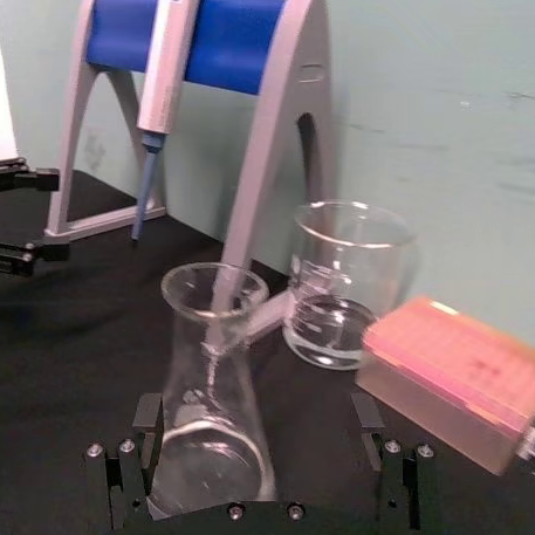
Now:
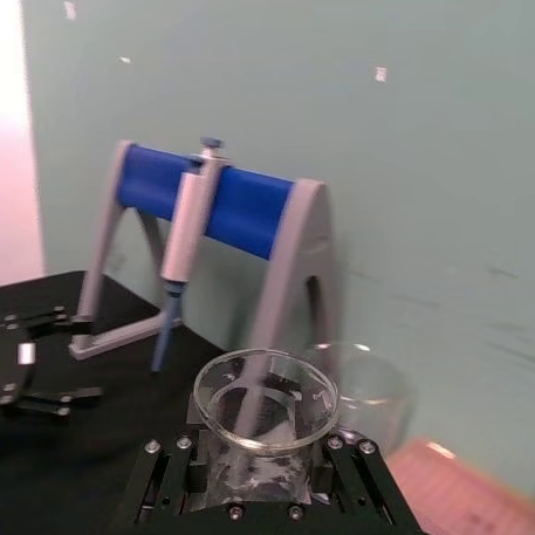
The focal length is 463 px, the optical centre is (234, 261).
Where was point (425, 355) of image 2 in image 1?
[430, 209]
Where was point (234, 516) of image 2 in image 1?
on the gripper
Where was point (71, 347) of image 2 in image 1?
[47, 231]
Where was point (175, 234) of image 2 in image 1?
[151, 77]
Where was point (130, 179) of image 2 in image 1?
[100, 33]
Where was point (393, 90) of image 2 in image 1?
out of view
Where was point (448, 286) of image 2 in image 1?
[460, 124]
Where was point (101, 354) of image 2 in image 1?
[78, 239]
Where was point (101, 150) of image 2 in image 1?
[70, 27]
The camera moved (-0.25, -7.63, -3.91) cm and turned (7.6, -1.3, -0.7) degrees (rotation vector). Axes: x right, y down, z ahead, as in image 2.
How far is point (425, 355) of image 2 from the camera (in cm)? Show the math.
In image 1: (430, 209)
Lens distortion: small
Corrected for the turn = (430, 209) rotated by (-7.6, 1.3, 0.7) degrees = (442, 273)
Shift in y = 273 − 355 = -82 px
Pixels from centre = 273 − 261 = 12 px
Depth = (focal length × move down − pixels from centre × move ahead) ÷ shift = (463 × (-7.63) − 12 × (-3.91)) ÷ (-82) = (-3532.69 − (-46.92)) ÷ (-82) = -3485.77 ÷ (-82) = 42.5 cm
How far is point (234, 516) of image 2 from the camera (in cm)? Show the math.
In image 1: it moves with the camera, so can't triangulate
Depth by eye ≈ 10.3 cm
